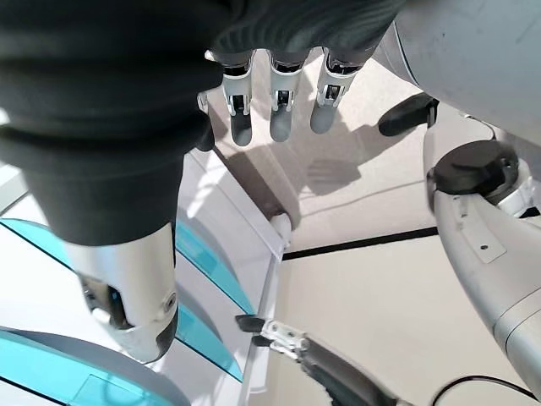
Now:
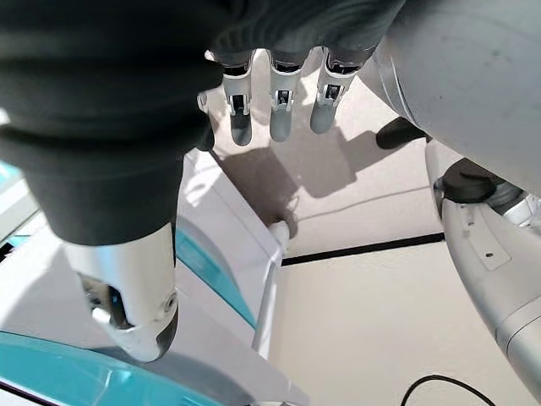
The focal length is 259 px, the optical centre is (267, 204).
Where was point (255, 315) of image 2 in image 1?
[256, 309]
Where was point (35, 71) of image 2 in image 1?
on the gripper
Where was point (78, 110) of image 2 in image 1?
on the gripper
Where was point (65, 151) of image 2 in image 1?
on the gripper
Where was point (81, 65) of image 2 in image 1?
on the gripper
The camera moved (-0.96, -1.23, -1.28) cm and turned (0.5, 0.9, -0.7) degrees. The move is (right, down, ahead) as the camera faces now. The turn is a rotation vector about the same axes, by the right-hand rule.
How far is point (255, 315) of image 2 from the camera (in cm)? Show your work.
Match in image 1: (256, 309)
Lens distortion: small
With the camera's turn undone = (256, 309) rotated by (-0.5, -0.9, 0.7) degrees = (251, 312)
Parallax in x = 251 − 255 = -4 px, too small to triangulate
Depth ≈ 65.5 cm
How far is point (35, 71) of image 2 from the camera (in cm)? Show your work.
Match in image 1: it moves with the camera, so can't triangulate
Depth ≈ 4.1 cm
